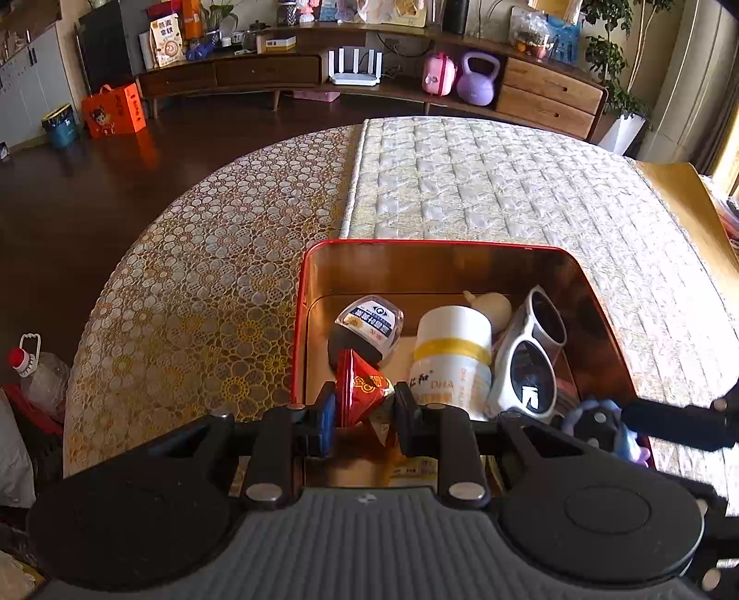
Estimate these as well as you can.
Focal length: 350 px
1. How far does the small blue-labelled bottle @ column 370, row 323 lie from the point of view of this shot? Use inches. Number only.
8.2
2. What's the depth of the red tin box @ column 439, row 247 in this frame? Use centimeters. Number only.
20.5
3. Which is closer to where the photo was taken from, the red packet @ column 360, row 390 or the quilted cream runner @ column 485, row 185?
red packet
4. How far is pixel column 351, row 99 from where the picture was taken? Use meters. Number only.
1.669
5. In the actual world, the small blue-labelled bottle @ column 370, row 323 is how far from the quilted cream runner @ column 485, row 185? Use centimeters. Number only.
25.3
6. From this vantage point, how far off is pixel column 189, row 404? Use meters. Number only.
0.202
